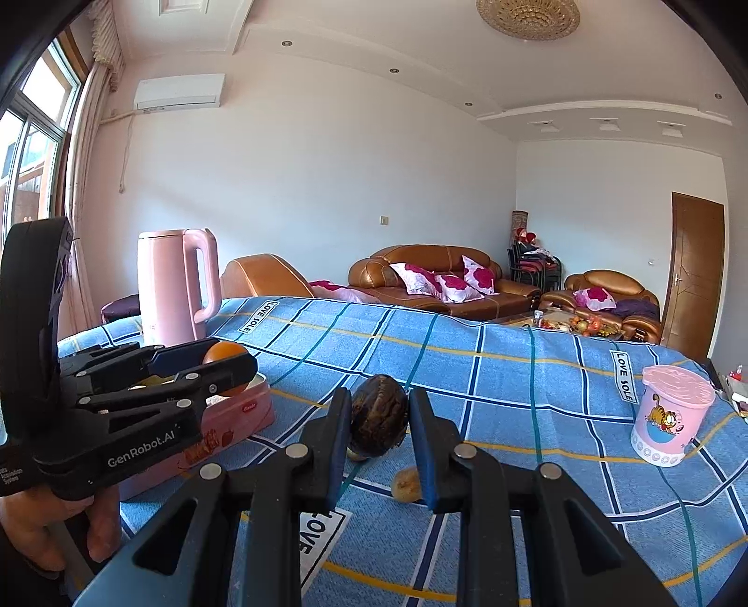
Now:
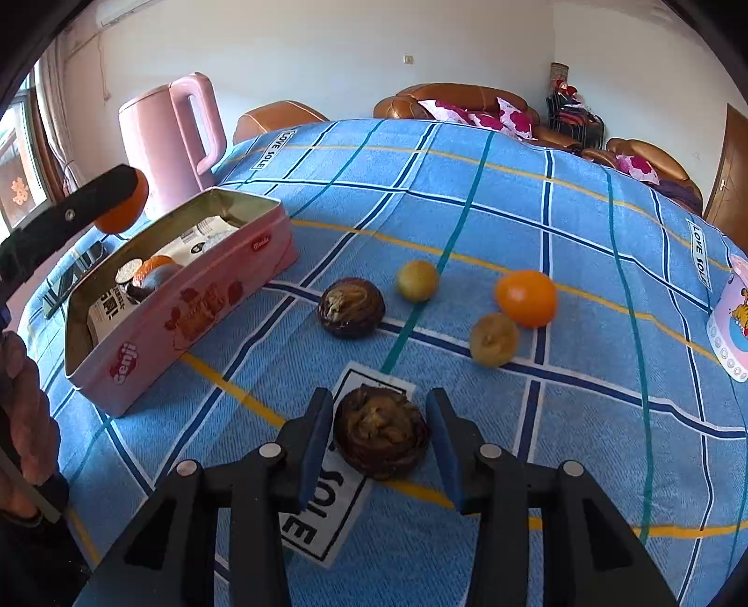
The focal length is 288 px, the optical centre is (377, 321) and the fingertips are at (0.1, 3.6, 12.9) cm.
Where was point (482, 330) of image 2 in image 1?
[399, 478]
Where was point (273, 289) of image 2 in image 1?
[255, 441]
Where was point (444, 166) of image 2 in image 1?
[393, 351]
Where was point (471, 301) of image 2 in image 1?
[400, 459]
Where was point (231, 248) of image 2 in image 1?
[228, 407]
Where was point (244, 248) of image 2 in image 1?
[237, 408]
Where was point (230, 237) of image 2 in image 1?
[228, 400]
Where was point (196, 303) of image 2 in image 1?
[198, 439]
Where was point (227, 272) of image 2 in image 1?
[223, 423]
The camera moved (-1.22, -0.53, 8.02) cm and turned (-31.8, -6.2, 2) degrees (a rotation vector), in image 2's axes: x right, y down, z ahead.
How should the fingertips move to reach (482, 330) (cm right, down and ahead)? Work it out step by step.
In image 1: (399, 478)
Lens distortion: significant, but it mostly cancels in the depth
Without the rotation = (399, 478) rotated by (31.8, 6.2, -2) degrees = (429, 304)
Disparity in x = 429 - 482 = -53 px
Pixels from centre = 429 - 377 = 52 px
Depth = (focal length * move right - pixels from centre * move ahead) / disparity = (288 * (-1.22) - 52 * 8.02) / (-53) = (-351.36 - 417.04) / (-53) = -768.4 / (-53) = 14.5 cm
Right of the camera: about 5.5 cm
Down from the camera: about 0.5 cm
Offset = (right, down, depth) - fingertips = (5.5, 0.5, 14.5) - (0.1, 3.6, 12.9) = (5.4, -3.1, 1.6) cm
Between the fingers? no
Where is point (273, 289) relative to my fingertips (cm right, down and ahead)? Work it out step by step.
In image 1: (255, 441)
Lens distortion: too large to triangulate
Estimated depth: about 19.3 cm
Right of the camera: about -7.4 cm
Down from the camera: about -2.3 cm
Offset = (right, down, depth) - fingertips = (-7.4, -2.3, 19.3) - (0.1, 3.6, 12.9) = (-7.5, -5.9, 6.4) cm
Between the fingers? no
